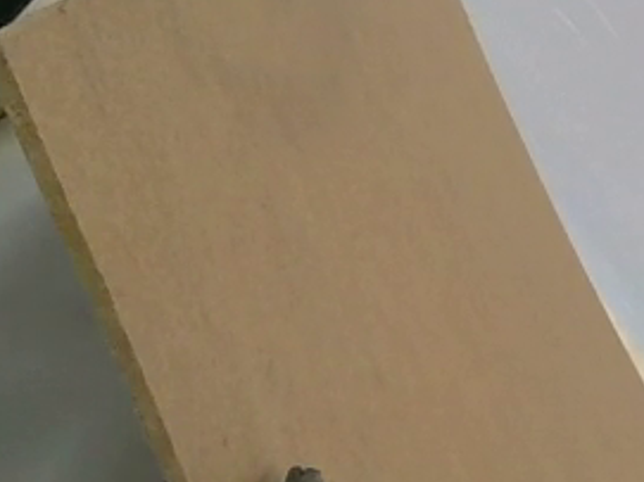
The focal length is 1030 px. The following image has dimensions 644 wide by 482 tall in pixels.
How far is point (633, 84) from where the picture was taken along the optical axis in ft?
1.97

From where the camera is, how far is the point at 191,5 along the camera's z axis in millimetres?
172

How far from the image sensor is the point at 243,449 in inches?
5.44

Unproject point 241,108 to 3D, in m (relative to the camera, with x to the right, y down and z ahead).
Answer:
(-0.014, -0.022, 0.177)

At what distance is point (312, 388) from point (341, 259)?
1.43 inches

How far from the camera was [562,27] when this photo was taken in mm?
606

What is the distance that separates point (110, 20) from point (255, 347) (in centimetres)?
5.1

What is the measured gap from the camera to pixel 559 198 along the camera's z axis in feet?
2.07

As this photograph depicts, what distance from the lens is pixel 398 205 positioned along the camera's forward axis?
240mm

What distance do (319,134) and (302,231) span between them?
0.03m

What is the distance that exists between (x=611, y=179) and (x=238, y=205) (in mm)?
490

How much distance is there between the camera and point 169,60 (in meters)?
0.16

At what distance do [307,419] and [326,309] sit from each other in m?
0.03

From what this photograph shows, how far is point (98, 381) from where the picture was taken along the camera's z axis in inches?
10.50

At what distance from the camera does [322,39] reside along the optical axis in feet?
0.75

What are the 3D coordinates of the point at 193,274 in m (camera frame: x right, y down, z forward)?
(-0.018, 0.005, 0.143)

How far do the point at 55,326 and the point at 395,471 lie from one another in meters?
0.12

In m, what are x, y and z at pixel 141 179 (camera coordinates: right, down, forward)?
(-0.024, -0.008, 0.138)
